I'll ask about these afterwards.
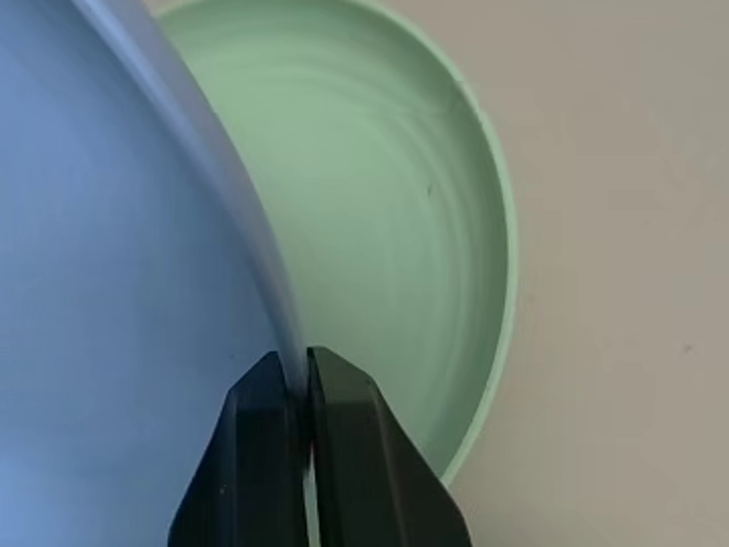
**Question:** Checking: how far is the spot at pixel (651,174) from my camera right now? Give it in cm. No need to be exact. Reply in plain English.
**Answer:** About 21 centimetres.

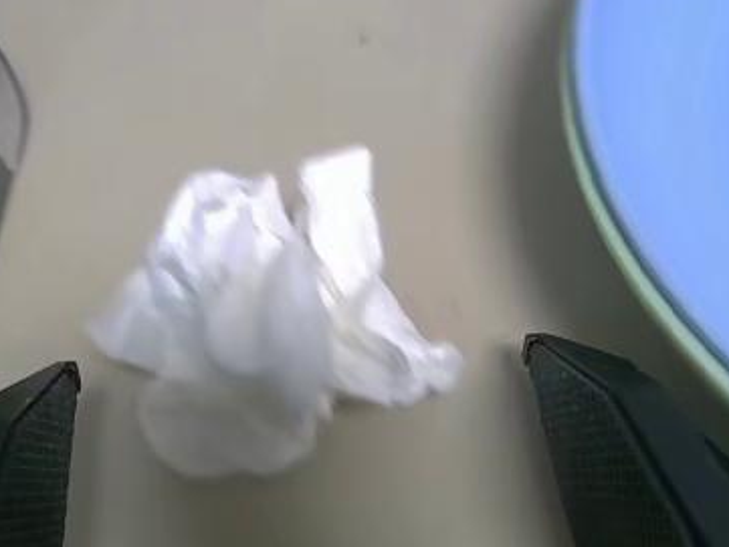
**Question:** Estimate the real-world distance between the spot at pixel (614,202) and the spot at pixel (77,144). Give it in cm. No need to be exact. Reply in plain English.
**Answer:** roughly 13 centimetres

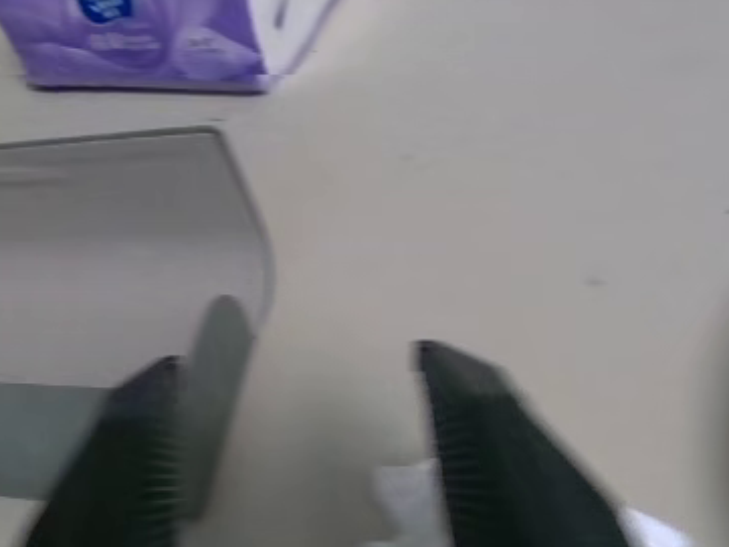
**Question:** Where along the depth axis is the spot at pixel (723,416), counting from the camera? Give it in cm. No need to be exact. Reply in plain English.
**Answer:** Roughly 18 centimetres from the viewpoint.

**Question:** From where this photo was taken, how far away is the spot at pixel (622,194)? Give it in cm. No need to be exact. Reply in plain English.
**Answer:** I'd estimate 24 centimetres.

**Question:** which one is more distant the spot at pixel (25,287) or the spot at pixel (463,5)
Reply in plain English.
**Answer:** I'd go with the spot at pixel (463,5).

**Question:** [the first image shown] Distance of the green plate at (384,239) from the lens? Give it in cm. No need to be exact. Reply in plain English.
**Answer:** The camera is 22 centimetres from the green plate at (384,239).

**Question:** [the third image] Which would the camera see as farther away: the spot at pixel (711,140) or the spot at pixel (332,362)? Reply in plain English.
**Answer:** The spot at pixel (711,140) is deeper.

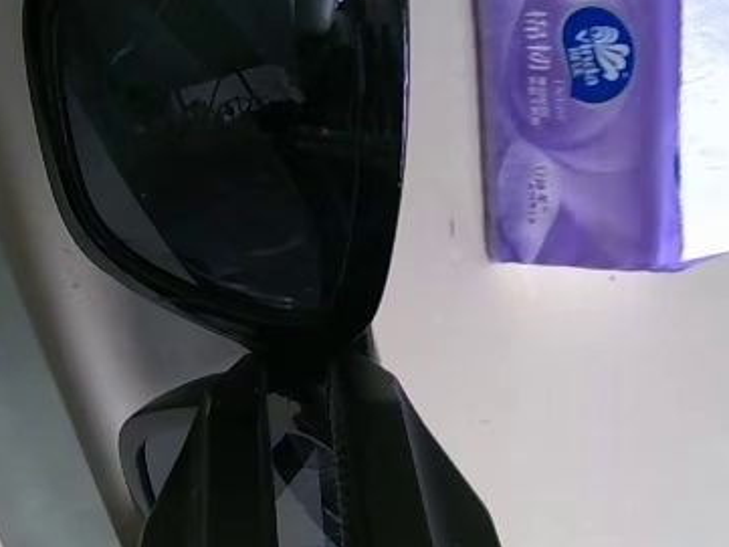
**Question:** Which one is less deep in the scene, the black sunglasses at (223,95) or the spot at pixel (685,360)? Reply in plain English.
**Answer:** The black sunglasses at (223,95), it seems.

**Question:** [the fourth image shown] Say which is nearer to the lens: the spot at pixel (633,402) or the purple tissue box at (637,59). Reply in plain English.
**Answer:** The purple tissue box at (637,59) is closer.

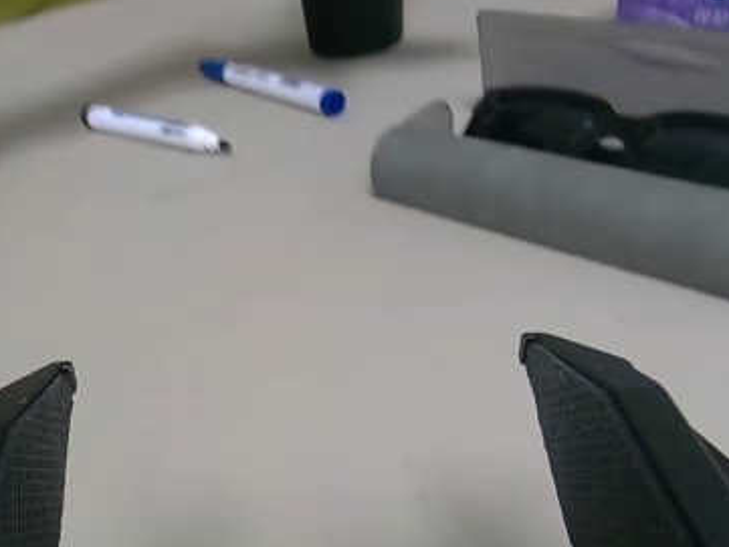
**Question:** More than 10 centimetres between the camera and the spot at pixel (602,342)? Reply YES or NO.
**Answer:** YES

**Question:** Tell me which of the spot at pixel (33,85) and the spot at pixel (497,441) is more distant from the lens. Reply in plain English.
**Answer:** Looks like the spot at pixel (33,85).

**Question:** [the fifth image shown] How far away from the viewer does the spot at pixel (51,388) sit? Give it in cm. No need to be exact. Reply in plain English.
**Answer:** That's 11 centimetres.

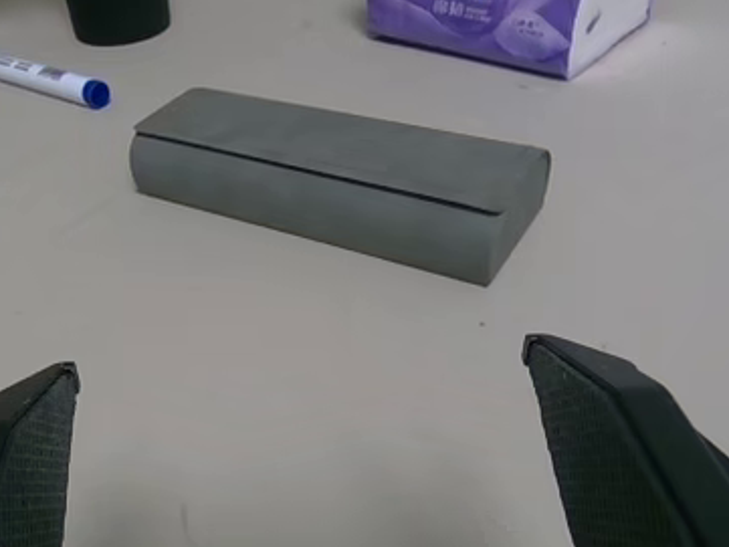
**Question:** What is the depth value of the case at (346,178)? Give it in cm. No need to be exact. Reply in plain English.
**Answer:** The case at (346,178) sits about 29 centimetres away.

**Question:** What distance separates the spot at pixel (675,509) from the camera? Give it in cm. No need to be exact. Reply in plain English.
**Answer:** It's about 8 centimetres away.

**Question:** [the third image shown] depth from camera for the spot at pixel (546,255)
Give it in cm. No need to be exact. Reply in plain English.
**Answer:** About 22 centimetres.

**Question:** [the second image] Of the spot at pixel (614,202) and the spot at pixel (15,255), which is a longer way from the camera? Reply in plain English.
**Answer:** the spot at pixel (15,255)

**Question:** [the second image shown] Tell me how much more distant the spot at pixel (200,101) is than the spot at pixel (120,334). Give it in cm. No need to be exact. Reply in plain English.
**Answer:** The spot at pixel (200,101) sits 5 centimetres further back.

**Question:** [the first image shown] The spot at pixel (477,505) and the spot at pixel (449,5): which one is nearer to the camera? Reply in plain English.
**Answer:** The spot at pixel (477,505), I think.

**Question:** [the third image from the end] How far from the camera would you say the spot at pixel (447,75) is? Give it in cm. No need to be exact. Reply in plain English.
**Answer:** It's roughly 26 centimetres from the lens.

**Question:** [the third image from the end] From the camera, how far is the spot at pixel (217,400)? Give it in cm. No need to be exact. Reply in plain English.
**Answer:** It's 11 centimetres away.

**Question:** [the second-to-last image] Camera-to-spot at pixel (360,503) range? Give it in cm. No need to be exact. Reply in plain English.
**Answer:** The camera is 22 centimetres from the spot at pixel (360,503).

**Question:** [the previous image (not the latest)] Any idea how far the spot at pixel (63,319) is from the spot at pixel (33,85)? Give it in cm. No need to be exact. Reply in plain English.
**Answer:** Looks like 31 centimetres.

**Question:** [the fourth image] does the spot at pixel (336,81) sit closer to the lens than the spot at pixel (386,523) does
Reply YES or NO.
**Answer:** NO

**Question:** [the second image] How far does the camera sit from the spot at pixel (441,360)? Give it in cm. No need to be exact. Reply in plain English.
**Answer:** Looks like 14 centimetres.

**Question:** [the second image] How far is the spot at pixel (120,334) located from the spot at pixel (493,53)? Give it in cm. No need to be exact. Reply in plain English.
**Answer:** Approximately 10 centimetres.

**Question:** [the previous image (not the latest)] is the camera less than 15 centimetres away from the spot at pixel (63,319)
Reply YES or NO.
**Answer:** NO

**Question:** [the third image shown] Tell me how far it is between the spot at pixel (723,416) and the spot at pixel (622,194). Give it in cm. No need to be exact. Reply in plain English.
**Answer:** The distance is about 8 centimetres.

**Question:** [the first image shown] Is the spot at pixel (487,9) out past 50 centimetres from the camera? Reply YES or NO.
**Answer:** NO

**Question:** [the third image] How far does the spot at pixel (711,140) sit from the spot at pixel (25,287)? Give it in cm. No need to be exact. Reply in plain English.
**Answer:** I'd say 21 centimetres.

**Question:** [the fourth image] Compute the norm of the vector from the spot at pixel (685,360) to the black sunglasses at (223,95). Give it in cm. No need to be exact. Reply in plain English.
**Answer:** ~29 centimetres

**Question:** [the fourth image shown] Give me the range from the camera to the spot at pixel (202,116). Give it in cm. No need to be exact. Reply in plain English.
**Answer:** Its depth is about 12 centimetres.

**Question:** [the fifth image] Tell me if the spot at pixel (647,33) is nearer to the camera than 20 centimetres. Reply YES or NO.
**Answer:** NO

